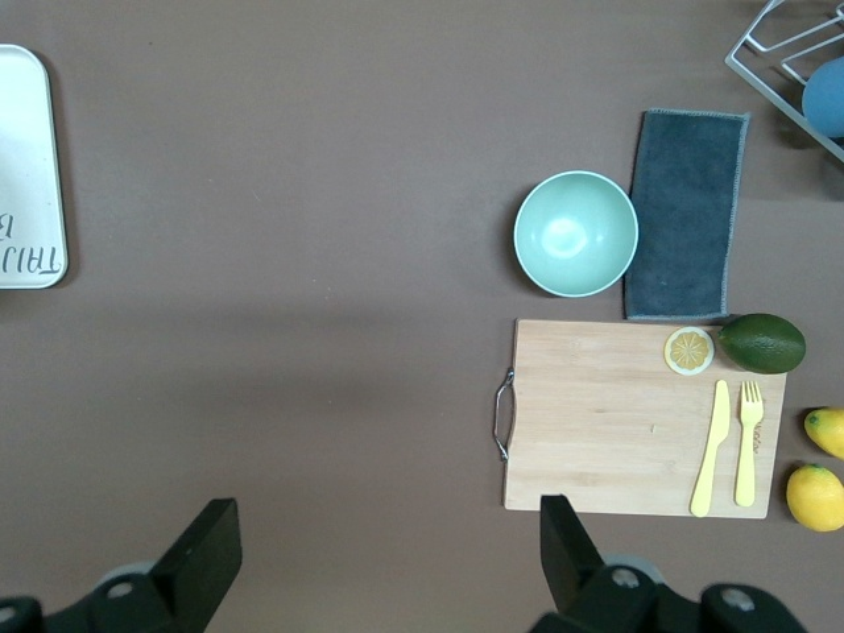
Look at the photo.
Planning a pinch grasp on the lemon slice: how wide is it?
2.3 in.
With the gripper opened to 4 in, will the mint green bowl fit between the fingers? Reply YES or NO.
NO.
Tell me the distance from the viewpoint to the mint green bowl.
22.9 in.
